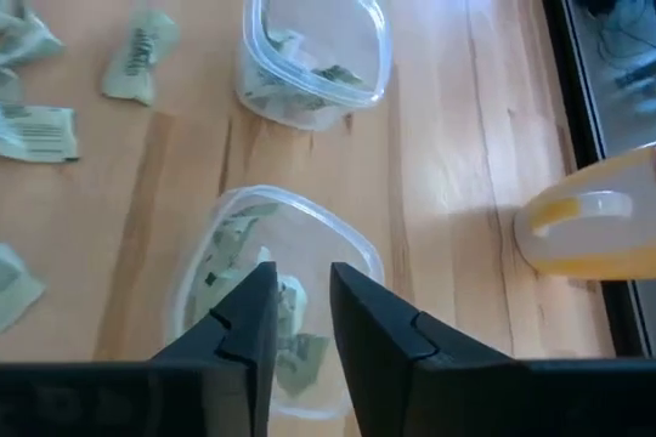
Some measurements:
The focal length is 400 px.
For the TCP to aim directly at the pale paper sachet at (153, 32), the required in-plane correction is 79 mm left and 75 mm up.
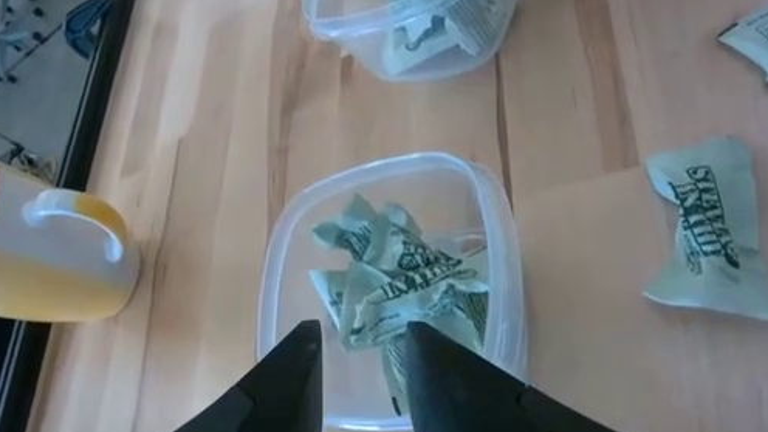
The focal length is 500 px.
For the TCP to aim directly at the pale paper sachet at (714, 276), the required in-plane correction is 102 mm right and 2 mm up.
